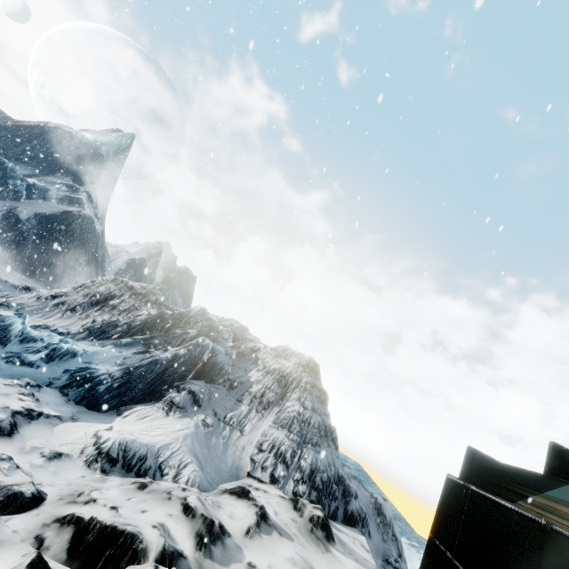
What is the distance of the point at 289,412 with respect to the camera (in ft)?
37.5

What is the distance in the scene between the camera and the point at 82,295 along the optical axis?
17688 mm

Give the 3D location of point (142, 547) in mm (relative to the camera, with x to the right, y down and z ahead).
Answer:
(-1947, 3607, 3906)

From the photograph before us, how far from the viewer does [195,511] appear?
508 centimetres

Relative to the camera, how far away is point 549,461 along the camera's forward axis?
7.39 meters

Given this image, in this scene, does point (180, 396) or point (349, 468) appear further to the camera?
point (349, 468)

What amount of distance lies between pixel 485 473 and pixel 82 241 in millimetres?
45085

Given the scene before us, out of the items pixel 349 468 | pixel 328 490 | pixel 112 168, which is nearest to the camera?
pixel 328 490

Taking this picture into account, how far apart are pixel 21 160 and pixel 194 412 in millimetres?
55385

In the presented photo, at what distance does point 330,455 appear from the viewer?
11336 millimetres

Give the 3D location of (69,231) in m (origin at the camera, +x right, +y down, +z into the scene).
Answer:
(-27.26, -6.72, 36.12)

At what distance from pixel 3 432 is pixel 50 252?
117 ft

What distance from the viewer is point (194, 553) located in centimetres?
443

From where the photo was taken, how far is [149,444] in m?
7.67

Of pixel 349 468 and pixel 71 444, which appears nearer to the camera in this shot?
pixel 71 444

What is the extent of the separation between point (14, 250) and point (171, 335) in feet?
95.1

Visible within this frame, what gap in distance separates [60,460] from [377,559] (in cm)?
1035

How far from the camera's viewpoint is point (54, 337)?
407 inches

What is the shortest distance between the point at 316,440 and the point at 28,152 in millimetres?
60522

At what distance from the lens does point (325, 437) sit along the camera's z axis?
11.8 metres

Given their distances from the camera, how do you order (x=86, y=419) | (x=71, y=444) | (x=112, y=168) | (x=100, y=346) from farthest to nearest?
(x=112, y=168), (x=100, y=346), (x=86, y=419), (x=71, y=444)

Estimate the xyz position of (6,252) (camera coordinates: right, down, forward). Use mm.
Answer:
(-28778, -3269, 29469)

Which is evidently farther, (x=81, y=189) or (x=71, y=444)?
(x=81, y=189)
